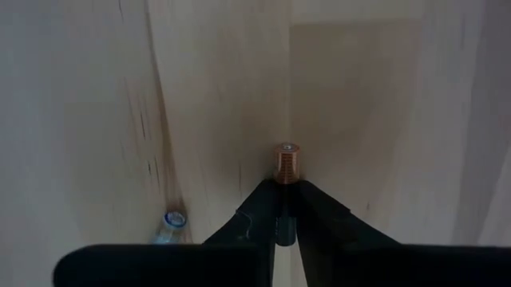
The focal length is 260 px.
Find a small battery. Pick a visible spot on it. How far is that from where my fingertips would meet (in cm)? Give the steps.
Where the fingertips would meet: at (282, 189), depth: about 10.9 cm
Small battery: at (285, 163), depth: about 9.7 cm
Ahead = object depth - fingertip depth = 9.7 - 10.9 = -1.2 cm
Right of the fingertips: about 0.0 cm
Down from the fingertips: about -1.2 cm
Total distance = sqrt(ahead^2 + right^2 + down^2) = sqrt((-1.2)^2 + 0.0^2 + (-1.2)^2) = 1.7 cm
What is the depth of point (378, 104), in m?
0.10
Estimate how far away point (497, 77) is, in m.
0.09
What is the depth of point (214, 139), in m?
0.10
